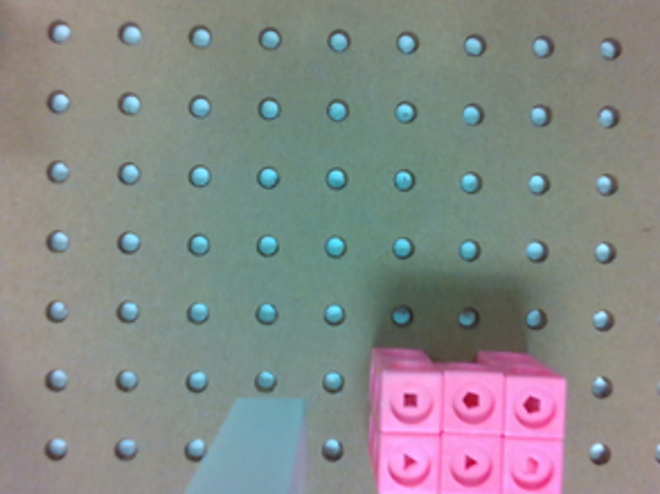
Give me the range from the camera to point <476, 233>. ~25.8 cm
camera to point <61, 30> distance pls ~25.5 cm
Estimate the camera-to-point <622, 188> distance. ~25.9 cm
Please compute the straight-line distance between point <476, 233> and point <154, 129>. ~12.5 cm
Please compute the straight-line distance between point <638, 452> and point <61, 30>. ~26.6 cm
